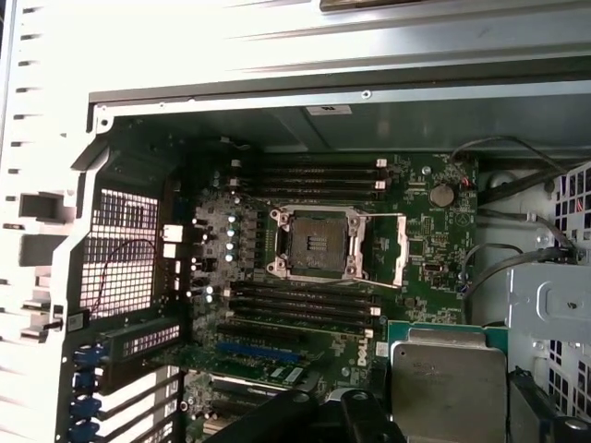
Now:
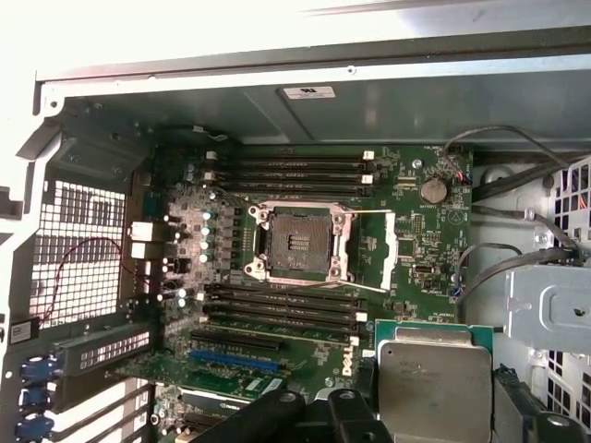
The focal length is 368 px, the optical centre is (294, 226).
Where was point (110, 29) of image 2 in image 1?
[142, 47]
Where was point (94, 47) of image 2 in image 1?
[128, 64]
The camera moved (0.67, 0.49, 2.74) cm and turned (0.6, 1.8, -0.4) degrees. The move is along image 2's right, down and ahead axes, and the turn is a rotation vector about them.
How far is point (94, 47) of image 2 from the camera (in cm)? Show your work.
In image 1: (128, 64)
Lens distortion: small
Without the rotation = (128, 64) rotated by (-0.6, -1.8, 0.4) degrees = (116, 65)
Disparity in x = 116 - 94 = 22 px
Pixels from centre = 116 - 294 = -178 px
Depth = (focal length * move right - pixels from centre * move ahead) / disparity = (368 * 0.67 - (-178) * 2.74) / 22 = (246.56 - (-487.72)) / 22 = 734.28 / 22 = 33.4 cm
